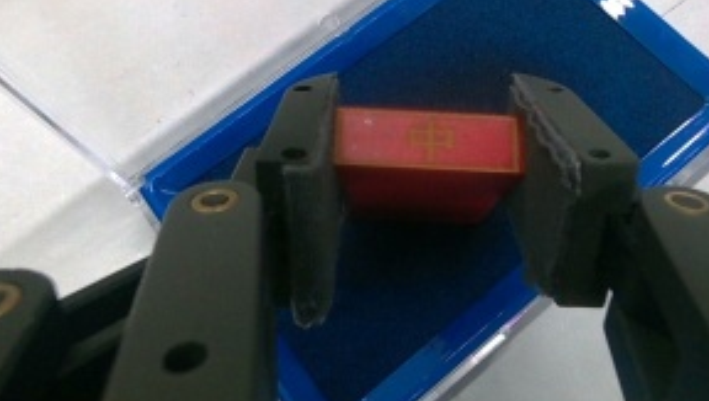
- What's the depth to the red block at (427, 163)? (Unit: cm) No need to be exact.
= 10
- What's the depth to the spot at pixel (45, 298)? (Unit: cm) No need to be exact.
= 6
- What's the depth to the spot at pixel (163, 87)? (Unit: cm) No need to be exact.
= 16
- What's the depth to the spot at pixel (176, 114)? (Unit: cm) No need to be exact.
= 16
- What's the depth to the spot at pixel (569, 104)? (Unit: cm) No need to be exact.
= 9
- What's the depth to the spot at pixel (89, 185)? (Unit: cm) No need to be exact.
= 16
